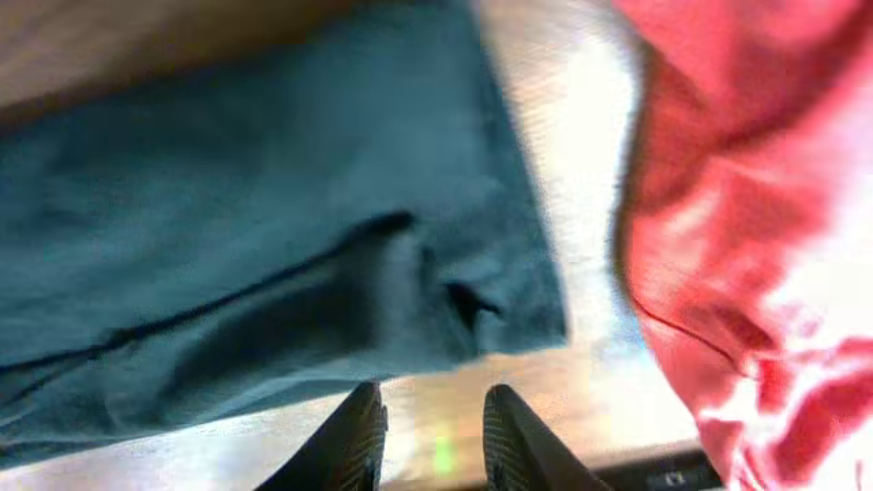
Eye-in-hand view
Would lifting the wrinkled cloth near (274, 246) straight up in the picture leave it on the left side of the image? yes
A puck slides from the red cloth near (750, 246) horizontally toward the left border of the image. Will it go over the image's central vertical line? yes
